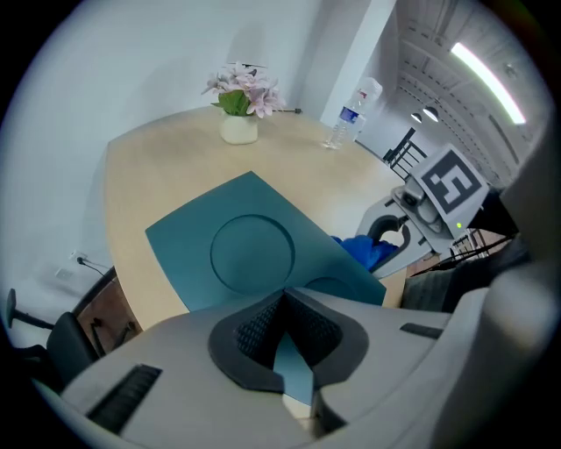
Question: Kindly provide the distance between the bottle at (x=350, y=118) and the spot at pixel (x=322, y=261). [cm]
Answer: About 50.6 centimeters

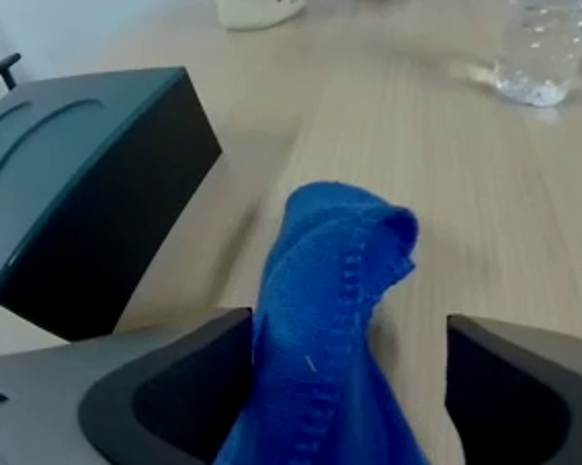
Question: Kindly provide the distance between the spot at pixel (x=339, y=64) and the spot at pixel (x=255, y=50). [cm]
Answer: About 12.0 centimeters

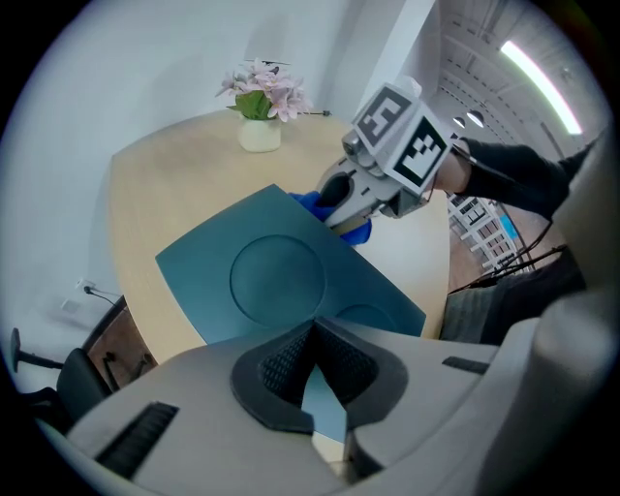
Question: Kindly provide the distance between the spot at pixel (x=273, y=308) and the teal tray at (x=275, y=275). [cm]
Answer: About 2.7 centimeters

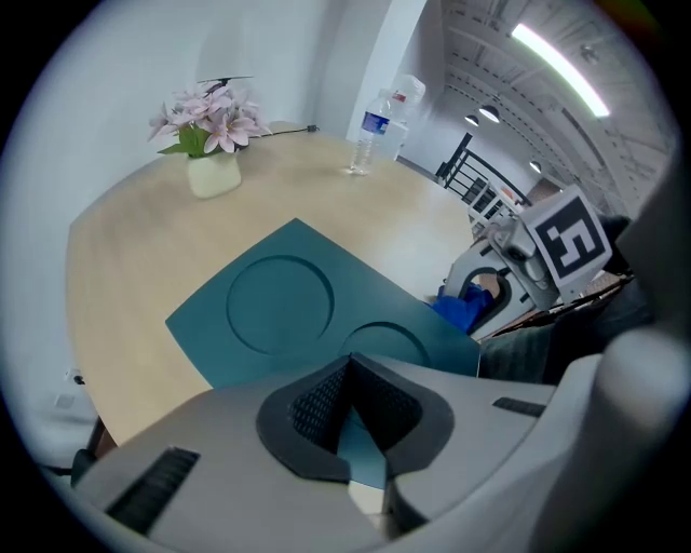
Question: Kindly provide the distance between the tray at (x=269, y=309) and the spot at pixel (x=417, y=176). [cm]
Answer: About 70.5 centimeters

